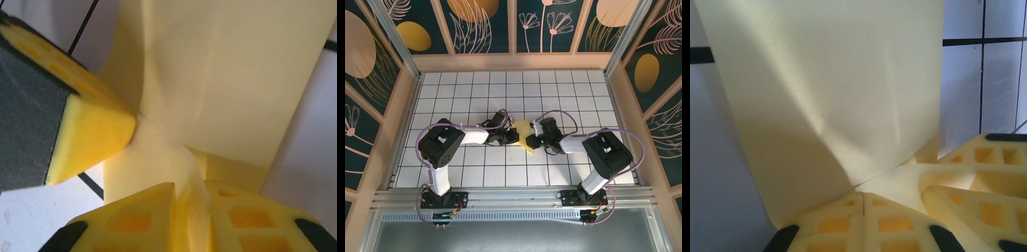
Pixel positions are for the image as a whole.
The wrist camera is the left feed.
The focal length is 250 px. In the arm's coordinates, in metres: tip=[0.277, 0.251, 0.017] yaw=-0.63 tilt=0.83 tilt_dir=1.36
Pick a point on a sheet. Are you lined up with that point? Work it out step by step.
Sheet: pixel (234, 60)
Going straight down, the gripper lands at: (191, 193)
Error right in the picture ≈ 0.019 m
Error up in the picture ≈ 0.051 m
Picture right, in the arm's axes = (cos(yaw), sin(yaw)) = (cos(-0.63), sin(-0.63)) = (0.808, -0.589)
Picture up, in the arm's axes = (-sin(yaw), cos(yaw)) = (0.589, 0.808)
Move = error right × picture right + error up × picture up = 0.019 × (0.808, -0.589) + 0.051 × (0.589, 0.808) = (0.045, 0.030) m
New position = tip + move = (0.277, 0.251) + (0.045, 0.030) = (0.322, 0.281) m
Length of the move = √(0.045² + 0.030²) = 0.054 m
Lined up (within 0.02 m)? 0.054 ≥ 0.02, so no
